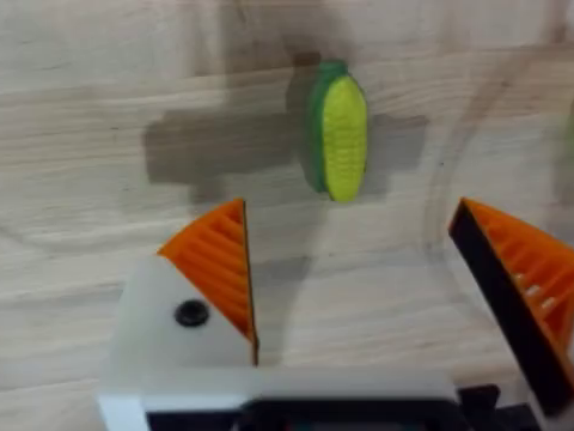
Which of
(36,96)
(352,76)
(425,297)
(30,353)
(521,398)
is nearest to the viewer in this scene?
(36,96)

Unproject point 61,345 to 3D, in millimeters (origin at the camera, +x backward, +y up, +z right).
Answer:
(-304, -95, -164)

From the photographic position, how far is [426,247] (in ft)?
1.107

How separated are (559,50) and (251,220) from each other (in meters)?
0.233

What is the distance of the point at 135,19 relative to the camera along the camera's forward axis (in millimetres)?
245

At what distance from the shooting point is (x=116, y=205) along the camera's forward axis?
0.277 metres

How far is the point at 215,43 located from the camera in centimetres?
25.9

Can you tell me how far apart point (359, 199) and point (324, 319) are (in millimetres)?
99

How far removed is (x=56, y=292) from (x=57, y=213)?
5.9cm

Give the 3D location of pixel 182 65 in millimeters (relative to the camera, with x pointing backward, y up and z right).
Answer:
(-259, 90, -63)

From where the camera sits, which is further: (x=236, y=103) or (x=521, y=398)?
(x=521, y=398)

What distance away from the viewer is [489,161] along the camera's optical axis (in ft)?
1.060

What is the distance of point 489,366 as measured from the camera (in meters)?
0.397

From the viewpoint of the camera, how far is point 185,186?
0.283m

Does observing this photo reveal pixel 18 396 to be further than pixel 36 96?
Yes

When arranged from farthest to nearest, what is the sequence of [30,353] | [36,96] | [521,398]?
[521,398] > [30,353] > [36,96]

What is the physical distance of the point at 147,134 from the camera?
0.267 m

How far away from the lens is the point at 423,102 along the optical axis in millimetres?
298

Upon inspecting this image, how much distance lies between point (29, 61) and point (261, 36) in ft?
0.446

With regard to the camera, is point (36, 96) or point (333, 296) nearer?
point (36, 96)

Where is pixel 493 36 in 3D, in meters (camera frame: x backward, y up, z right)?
(-0.293, 0.114, 0.131)

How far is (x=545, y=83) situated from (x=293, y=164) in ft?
0.588

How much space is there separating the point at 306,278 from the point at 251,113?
12.8 centimetres
